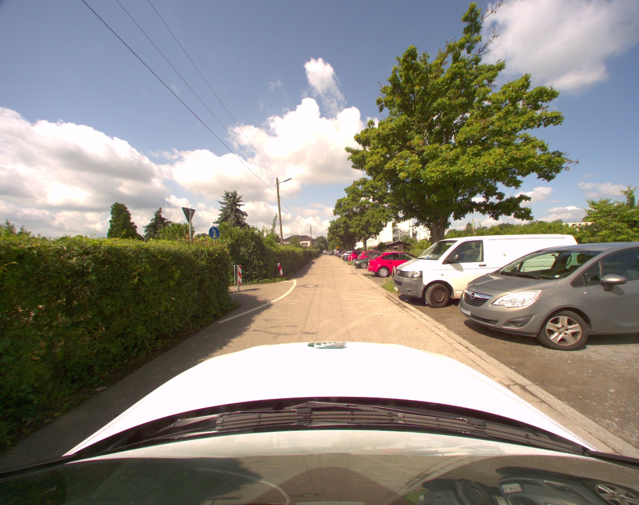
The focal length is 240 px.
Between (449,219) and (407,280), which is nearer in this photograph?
(407,280)

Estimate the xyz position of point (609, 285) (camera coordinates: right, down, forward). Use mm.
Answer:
(4360, 513, 3647)

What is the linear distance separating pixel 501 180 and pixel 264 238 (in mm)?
10343

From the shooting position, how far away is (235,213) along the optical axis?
43.5 m

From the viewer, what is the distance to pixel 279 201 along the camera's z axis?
64.7ft

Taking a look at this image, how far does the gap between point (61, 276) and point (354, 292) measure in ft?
24.9

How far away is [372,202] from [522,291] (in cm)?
2491

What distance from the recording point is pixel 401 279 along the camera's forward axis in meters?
6.89

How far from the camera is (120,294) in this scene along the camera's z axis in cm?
308

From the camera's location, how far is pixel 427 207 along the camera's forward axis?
8.86 m

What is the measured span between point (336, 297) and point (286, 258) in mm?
7360

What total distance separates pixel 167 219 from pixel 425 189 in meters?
43.8

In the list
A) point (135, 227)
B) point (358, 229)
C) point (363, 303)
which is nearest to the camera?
point (363, 303)

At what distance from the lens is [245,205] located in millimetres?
44856

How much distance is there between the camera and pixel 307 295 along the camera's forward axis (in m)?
8.44

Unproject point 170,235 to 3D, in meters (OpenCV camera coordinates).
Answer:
(-15.85, -1.57, 24.69)

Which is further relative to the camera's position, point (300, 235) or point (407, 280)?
point (300, 235)

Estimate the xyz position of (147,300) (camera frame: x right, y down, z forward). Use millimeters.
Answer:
(-2657, 740, 3593)

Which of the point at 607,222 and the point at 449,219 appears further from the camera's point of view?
the point at 607,222

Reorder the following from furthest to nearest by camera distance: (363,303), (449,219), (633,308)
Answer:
1. (449,219)
2. (363,303)
3. (633,308)

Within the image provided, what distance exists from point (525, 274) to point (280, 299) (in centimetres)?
627

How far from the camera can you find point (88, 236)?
3313mm

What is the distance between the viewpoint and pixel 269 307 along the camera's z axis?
6798 millimetres
